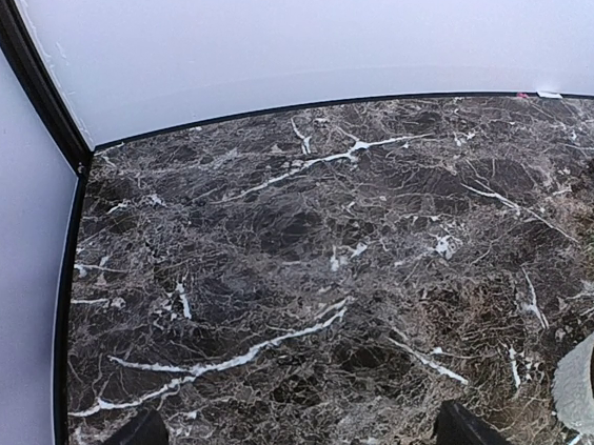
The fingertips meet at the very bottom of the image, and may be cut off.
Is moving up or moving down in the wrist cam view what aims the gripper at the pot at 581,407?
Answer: Down.
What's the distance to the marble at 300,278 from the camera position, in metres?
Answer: About 0.339 metres.
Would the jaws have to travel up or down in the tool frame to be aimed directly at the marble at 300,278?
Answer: Down.
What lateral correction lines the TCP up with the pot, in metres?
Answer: 0.232 metres right.
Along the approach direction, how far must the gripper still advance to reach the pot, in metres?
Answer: About 0.072 metres.
